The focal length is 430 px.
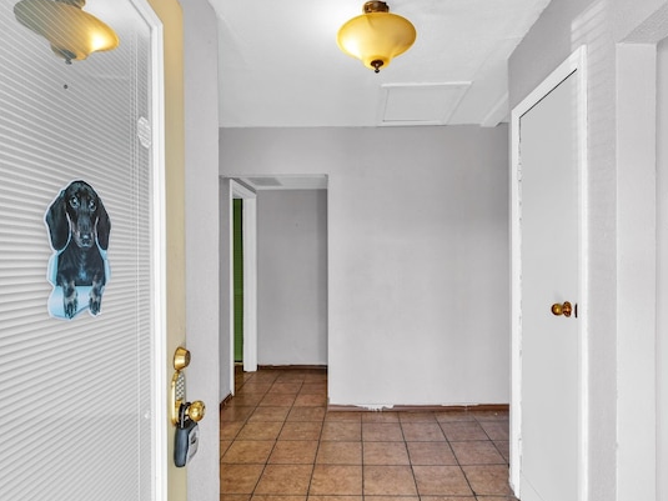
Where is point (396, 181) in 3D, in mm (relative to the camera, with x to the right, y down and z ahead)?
(522, -568, 3556)

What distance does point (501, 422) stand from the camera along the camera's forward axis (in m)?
3.24

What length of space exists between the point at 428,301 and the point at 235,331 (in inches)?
101

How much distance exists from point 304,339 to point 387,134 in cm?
260

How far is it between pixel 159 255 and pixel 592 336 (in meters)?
1.43

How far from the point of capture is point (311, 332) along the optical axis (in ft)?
16.5

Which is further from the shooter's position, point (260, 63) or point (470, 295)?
point (470, 295)

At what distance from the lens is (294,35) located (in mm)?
2157

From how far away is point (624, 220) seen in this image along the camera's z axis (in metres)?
1.32

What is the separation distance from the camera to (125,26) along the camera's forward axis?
2.86 ft

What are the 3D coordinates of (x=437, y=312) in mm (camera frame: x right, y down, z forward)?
(863, 519, 3523)

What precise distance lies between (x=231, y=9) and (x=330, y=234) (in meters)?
1.92

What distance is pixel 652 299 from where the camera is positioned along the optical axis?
4.32 feet

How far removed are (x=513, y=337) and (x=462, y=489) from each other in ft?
2.90

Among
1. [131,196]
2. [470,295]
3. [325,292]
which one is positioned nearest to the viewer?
[131,196]

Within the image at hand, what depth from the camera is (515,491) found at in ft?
7.35

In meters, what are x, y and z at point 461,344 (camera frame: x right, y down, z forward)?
(1.06, 0.78, 3.51)

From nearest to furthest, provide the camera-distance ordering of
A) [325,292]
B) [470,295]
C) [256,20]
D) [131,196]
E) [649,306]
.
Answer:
1. [131,196]
2. [649,306]
3. [256,20]
4. [470,295]
5. [325,292]

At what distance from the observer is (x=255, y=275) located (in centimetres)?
471

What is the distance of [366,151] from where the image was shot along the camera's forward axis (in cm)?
358

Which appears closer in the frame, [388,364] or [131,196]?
[131,196]

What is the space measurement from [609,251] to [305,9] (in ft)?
5.20
